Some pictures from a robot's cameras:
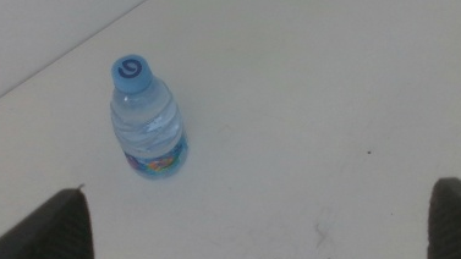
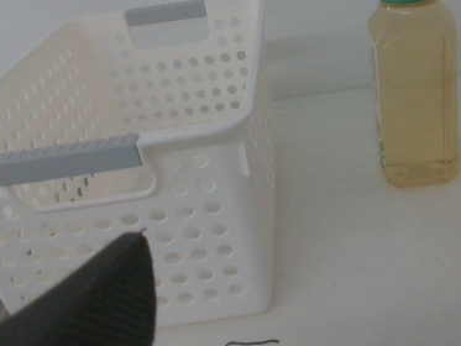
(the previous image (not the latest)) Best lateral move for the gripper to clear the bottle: right.
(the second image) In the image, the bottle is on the right.
